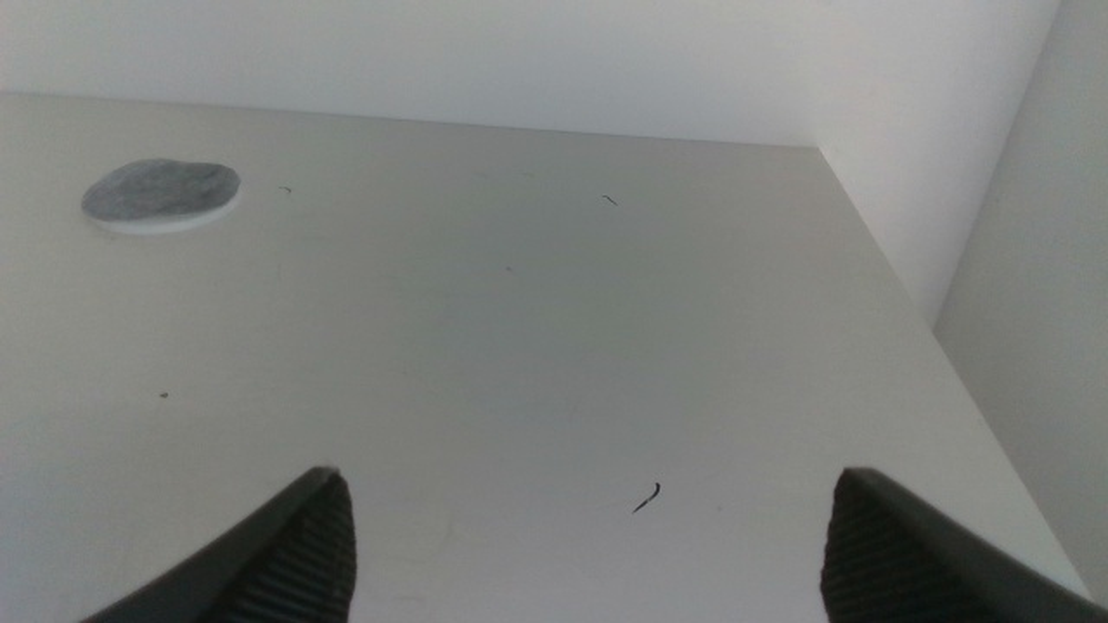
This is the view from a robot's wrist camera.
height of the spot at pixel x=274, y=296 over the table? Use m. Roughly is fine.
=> About 0.00 m
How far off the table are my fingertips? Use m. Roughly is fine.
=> About 0.13 m
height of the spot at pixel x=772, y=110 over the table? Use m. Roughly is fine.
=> About 0.03 m
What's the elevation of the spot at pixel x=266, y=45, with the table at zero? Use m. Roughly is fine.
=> About 0.05 m
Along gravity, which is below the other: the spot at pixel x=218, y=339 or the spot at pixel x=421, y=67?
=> The spot at pixel x=218, y=339
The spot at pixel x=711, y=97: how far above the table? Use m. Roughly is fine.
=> About 0.03 m
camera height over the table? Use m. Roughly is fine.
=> About 0.23 m
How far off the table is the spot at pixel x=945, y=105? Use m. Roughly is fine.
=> About 0.04 m
